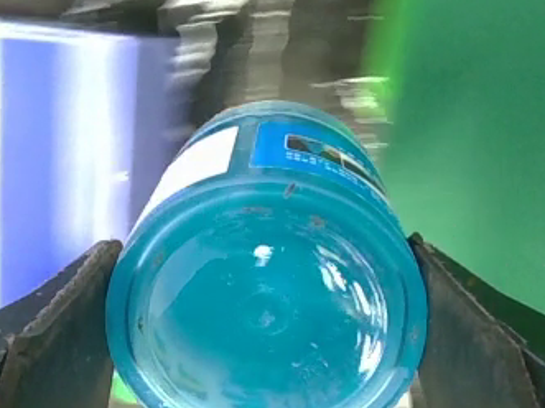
| depth to point (284, 374) | 13.1cm |
| depth to point (65, 148) | 37.8cm |
| depth to point (420, 32) | 26.8cm |
| depth to point (147, 379) | 13.0cm |
| depth to point (471, 387) | 9.6cm |
| depth to point (499, 361) | 8.3cm |
| Distance (point (471, 387), point (284, 374)) | 4.5cm |
| distance from camera to point (395, 262) | 12.0cm |
